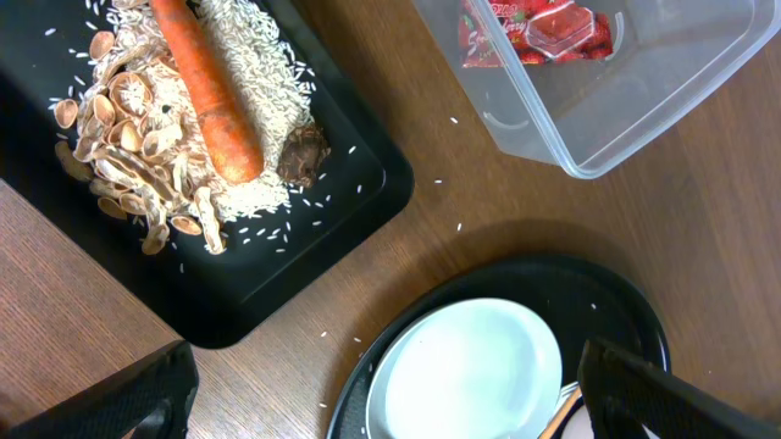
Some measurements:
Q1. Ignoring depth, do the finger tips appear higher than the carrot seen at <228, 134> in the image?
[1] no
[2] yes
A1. 1

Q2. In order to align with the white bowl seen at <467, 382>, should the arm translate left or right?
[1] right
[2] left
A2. 1

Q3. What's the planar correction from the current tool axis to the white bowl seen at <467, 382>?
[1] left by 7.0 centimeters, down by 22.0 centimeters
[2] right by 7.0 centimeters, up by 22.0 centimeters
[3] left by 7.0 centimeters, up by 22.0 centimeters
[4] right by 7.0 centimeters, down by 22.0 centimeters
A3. 4

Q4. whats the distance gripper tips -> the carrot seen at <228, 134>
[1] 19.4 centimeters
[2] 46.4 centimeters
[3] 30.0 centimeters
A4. 1

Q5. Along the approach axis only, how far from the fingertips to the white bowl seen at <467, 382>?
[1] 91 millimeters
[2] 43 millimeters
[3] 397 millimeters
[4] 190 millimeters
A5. 4

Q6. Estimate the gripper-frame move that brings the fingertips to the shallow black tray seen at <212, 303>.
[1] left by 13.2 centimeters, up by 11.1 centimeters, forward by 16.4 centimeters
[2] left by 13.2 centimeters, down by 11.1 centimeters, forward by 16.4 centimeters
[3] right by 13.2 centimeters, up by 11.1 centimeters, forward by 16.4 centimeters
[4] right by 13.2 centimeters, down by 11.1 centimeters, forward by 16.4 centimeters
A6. 2

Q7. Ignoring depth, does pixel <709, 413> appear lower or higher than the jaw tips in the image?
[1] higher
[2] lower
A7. 2

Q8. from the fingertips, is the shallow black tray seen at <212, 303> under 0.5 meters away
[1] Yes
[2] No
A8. 1

